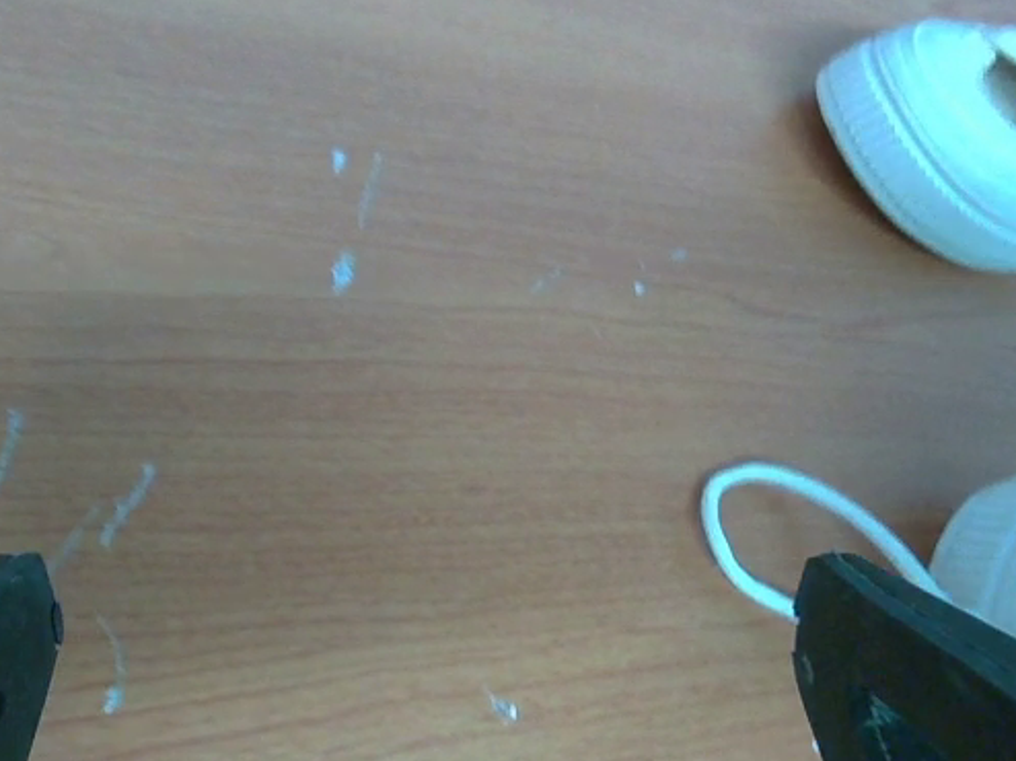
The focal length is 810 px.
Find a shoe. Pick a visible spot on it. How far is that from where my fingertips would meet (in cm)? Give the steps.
Where the fingertips would meet: at (424, 606), depth: about 9.5 cm
Shoe: at (953, 118), depth: about 28.7 cm
Forward = object depth - fingertip depth = 28.7 - 9.5 = 19.2 cm
Right of the fingertips: about 19.2 cm
Down from the fingertips: about -10.6 cm
Straight-line distance = sqrt(forward^2 + right^2 + down^2) = sqrt(19.2^2 + 19.2^2 + (-10.6)^2) = 29.1 cm
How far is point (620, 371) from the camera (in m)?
0.250
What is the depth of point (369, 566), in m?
0.199
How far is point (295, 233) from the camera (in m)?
0.232
